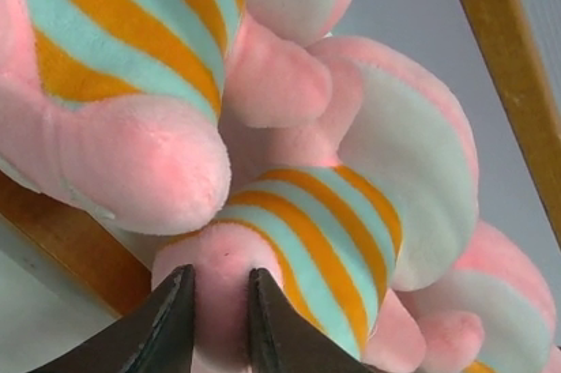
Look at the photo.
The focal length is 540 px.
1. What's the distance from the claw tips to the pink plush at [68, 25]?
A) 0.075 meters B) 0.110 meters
A
